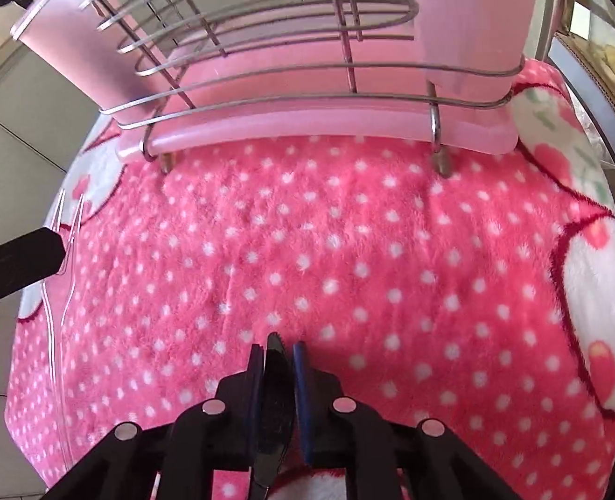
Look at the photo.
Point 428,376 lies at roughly 10.9 centimetres from the camera.
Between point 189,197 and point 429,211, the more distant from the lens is point 189,197.
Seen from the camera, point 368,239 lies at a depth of 13.8 centimetres.
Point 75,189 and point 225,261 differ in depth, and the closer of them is point 225,261.
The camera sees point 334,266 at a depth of 13.6 centimetres.
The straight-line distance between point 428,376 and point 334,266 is 6.7 centimetres.
